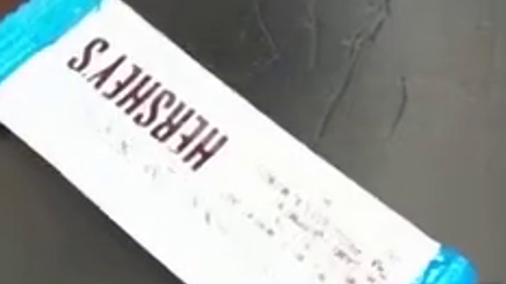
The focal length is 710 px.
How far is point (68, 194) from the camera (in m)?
0.113
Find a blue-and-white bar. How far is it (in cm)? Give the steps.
Pixel: (209, 202)
Opposite edges: (157, 257), (276, 125)
Size in the image = sqrt((276 - 157)^2 + (257 - 125)^2) = 178 px
Real size: about 2.8 cm
Distance from the camera = focal length * real size / size in the image = 710 * 2.8 / 178 = 11.2 cm
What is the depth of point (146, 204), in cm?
10.9
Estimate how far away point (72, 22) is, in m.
0.121
